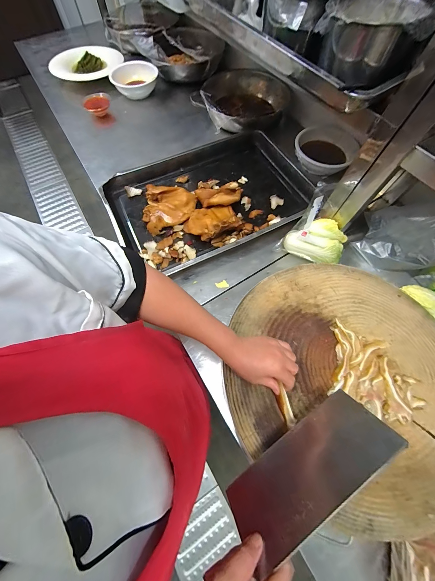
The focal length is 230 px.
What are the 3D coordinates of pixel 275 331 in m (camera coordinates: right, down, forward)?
(0.120, 0.083, 0.497)

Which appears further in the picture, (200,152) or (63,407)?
(200,152)

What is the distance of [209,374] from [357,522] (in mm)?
320

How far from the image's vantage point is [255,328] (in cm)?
49.5

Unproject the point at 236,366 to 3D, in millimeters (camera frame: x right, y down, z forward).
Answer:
(31, 124, 397)

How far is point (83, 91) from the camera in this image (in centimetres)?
100.1

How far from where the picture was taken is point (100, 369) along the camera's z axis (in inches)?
7.07

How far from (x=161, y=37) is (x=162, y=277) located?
1.37 m

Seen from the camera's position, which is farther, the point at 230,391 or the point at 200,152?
the point at 200,152

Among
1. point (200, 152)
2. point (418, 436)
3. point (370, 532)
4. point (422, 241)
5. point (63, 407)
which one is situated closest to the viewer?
point (63, 407)

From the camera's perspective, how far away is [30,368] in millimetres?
141

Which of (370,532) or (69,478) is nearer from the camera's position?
(69,478)

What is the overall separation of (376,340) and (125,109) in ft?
4.01

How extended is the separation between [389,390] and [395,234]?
420 millimetres

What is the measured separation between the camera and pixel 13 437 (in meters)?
0.12

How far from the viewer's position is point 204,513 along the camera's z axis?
1.11 metres

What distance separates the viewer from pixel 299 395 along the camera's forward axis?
0.46 metres

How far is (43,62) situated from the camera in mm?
1039

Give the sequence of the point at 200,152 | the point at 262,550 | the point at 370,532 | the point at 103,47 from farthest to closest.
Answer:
the point at 103,47 → the point at 200,152 → the point at 370,532 → the point at 262,550

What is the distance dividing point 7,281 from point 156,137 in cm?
87.6

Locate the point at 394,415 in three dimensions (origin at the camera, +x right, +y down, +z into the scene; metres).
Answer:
(0.314, 0.220, 0.450)

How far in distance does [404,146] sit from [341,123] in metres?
0.44

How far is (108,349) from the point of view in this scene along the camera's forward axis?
0.642 ft
